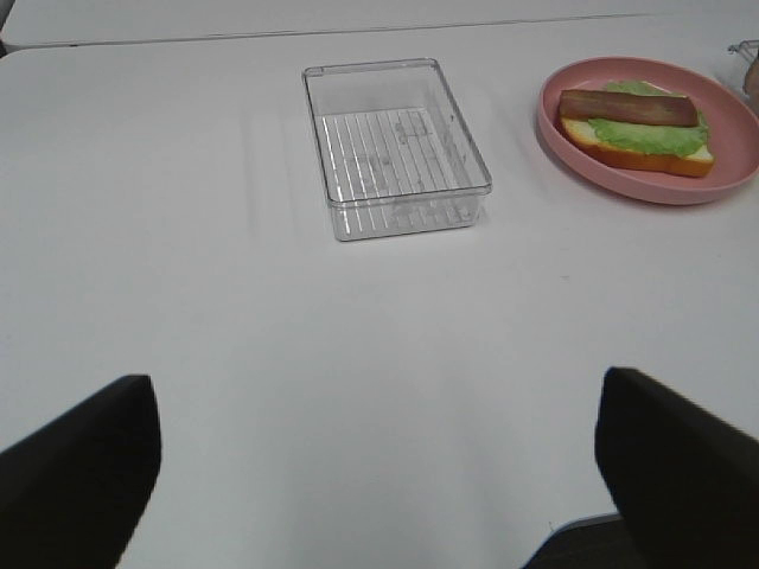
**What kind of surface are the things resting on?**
They are on a plain, smooth white surface.

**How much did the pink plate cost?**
The photo can't show that.

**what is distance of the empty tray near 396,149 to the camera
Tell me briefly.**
Around 56 centimeters.

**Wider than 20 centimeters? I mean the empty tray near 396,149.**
no

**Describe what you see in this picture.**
A clear or wire basket sits empty on a white surface, with a pink plate holding what looks like bread, lettuce and a brown strip to its right, and dark gripper fingers at the bottom corners.

